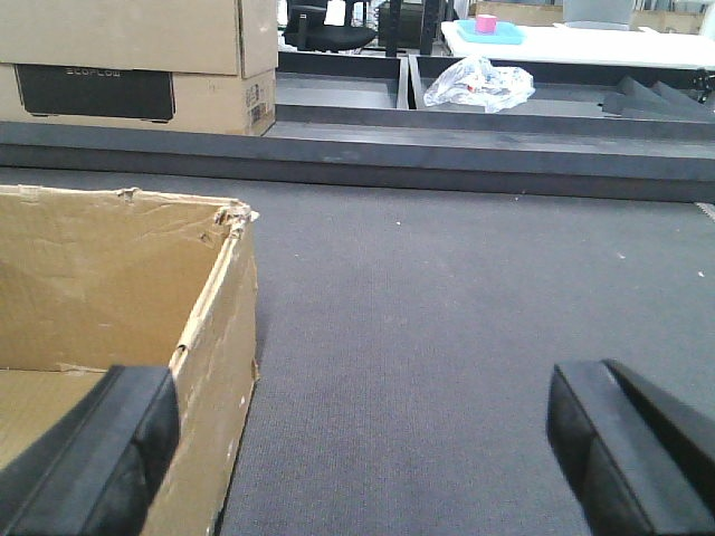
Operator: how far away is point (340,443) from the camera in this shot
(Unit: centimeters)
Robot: 46.0 centimeters
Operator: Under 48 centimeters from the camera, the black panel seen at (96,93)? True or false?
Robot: false
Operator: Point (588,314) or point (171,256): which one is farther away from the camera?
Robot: point (588,314)
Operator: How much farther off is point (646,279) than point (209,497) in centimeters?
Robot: 28.4 centimeters
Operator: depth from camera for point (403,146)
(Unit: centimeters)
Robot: 86.7 centimeters
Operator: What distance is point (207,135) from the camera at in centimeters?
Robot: 85.1 centimeters
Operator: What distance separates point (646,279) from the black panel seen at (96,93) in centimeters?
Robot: 82.2 centimeters
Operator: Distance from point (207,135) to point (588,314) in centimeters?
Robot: 59.3 centimeters
